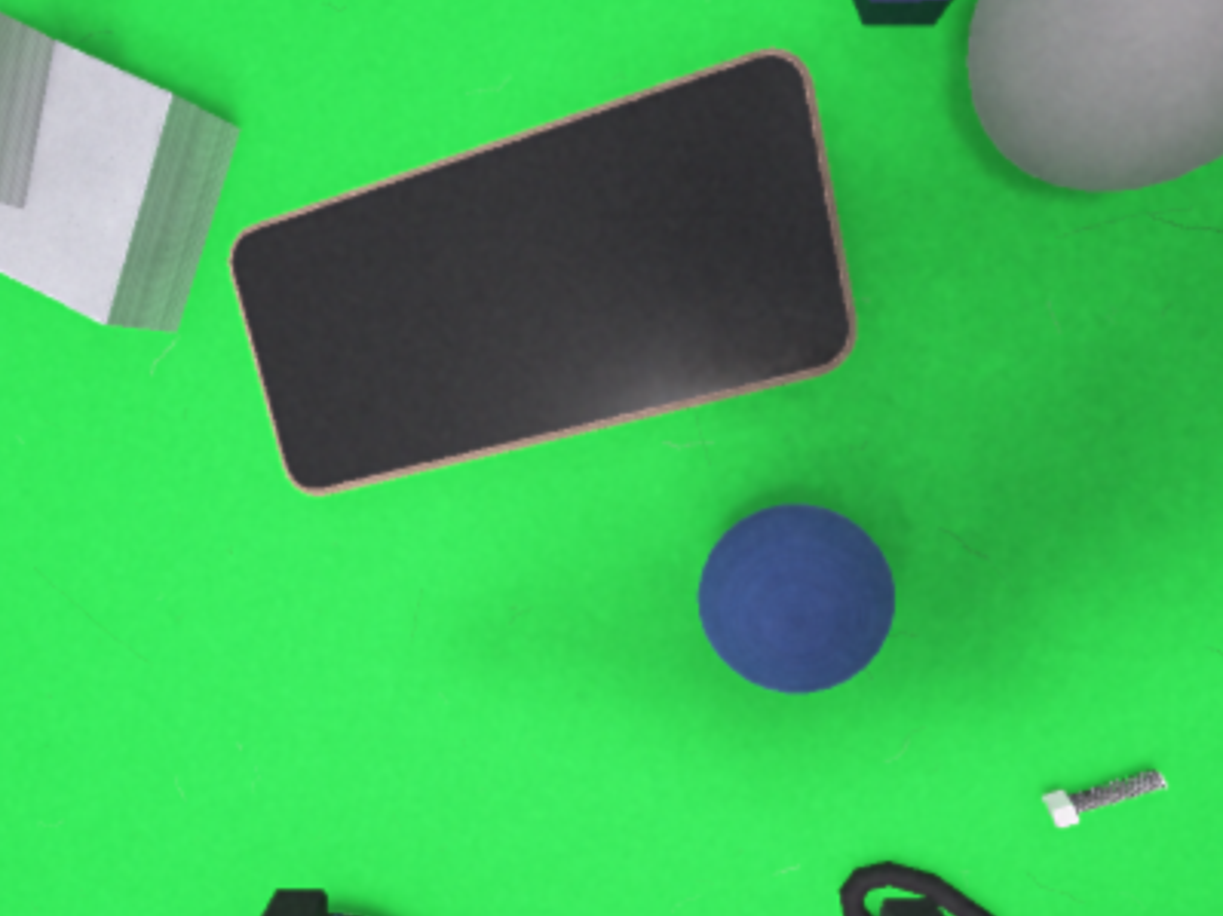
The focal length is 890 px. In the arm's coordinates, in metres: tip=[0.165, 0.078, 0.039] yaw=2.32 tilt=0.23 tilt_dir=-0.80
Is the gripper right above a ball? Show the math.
Ball: at (795, 598)
Spot straight below the gripper: (661, 710)
Gap right in the image ≈ 0.030 m
Gap up in the image ≈ 0.041 m
Image right, in the arm's axes = (cos(yaw), sin(yaw)) = (cos(2.32), sin(2.32)) = (-0.681, 0.732)
Image up, in the arm's axes = (-sin(yaw), cos(yaw)) = (-0.732, -0.681)
Move = gap right × image right + gap up × image up = 0.030 × (-0.681, 0.732) + 0.041 × (-0.732, -0.681) = (-0.050, -0.006) m
Goal = tip + move = (0.165, 0.078) + (-0.050, -0.006) = (0.115, 0.072) m
Length of the move = √((-0.050)² + (-0.006)²) = 0.050 m
Lined up (within 0.02 m)? 0.050 ≥ 0.02, so no
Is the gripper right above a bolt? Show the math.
Bolt: at (1101, 794)
Spot straight below the gripper: (661, 710)
Gap right in the image ≈ 0.104 m
Gap up in the image ≈ -0.009 m
Image right, in the arm's axes = (cos(yaw), sin(yaw)) = (cos(2.32), sin(2.32)) = (-0.681, 0.732)
Image up, in the arm's axes = (-sin(yaw), cos(yaw)) = (-0.732, -0.681)
Move = gap right × image right + gap up × image up = 0.104 × (-0.681, 0.732) + (-0.009) × (-0.732, -0.681) = (-0.064, 0.082) m
Goal = tip + move = (0.165, 0.078) + (-0.064, 0.082) = (0.101, 0.160) m
Length of the move = √((-0.064)² + 0.082²) = 0.104 m
Lined up (within 0.02 m)? 0.104 ≥ 0.02, so no
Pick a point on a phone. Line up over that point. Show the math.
Phone: at (553, 280)
Spot straight below the gripper: (661, 710)
Gap right in the image ≈ -0.029 m
Gap up in the image ≈ 0.109 m
Image right, in the arm's axes = (cos(yaw), sin(yaw)) = (cos(2.32), sin(2.32)) = (-0.681, 0.732)
Image up, in the arm's axes = (-sin(yaw), cos(yaw)) = (-0.732, -0.681)
Move = gap right × image right + gap up × image up = -0.029 × (-0.681, 0.732) + 0.109 × (-0.732, -0.681) = (-0.060, -0.095) m
Goal = tip + move = (0.165, 0.078) + (-0.060, -0.095) = (0.105, -0.017) m
Length of the move = √((-0.060)² + (-0.095)²) = 0.112 m
Lined up to begin with (within 0.02 m)? 0.112 ≥ 0.02, so no
